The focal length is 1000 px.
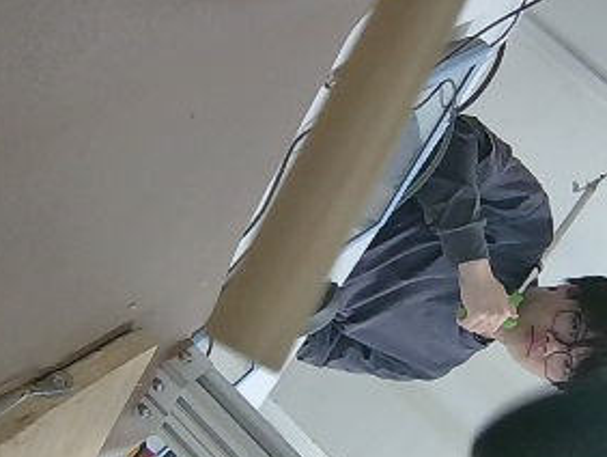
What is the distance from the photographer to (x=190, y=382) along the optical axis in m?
0.650

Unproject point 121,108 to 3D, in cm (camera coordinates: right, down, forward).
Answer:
(-6.8, -4.5, 38.4)

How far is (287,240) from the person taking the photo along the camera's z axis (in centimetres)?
9.9

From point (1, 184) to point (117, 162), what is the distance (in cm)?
6.4

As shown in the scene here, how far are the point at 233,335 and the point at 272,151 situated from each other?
1.479ft

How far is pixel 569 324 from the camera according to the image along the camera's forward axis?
66.68 inches

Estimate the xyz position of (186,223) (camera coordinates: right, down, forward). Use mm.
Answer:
(-61, -3, 525)

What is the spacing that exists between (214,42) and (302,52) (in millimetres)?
84

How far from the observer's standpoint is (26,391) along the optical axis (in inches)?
19.98

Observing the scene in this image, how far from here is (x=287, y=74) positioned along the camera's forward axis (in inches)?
18.94

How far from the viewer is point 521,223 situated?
169.2 cm

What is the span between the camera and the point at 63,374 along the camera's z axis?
53.4 cm

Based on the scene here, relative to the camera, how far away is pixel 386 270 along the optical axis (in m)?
1.750

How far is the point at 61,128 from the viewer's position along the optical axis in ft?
1.187

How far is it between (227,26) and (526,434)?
0.313 metres

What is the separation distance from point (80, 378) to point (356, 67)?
46.3 cm

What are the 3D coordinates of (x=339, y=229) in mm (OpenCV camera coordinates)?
(4, 0, 101)
